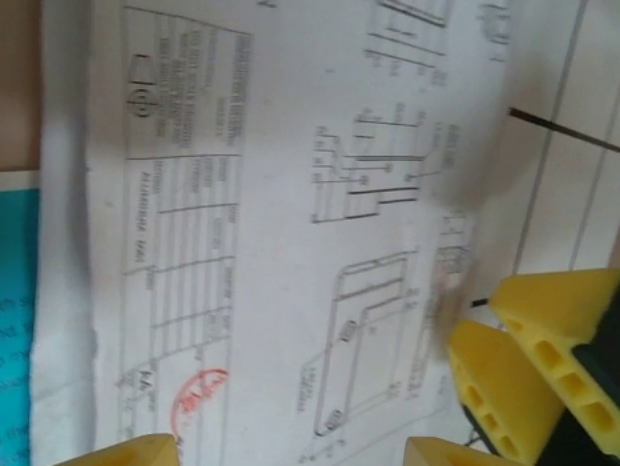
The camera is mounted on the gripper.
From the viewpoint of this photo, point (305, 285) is 7.2 inches away.
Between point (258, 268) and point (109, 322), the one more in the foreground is point (109, 322).
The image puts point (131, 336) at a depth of 5.4 inches.
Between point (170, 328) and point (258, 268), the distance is 1.3 inches.
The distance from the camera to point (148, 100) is 5.0 inches.
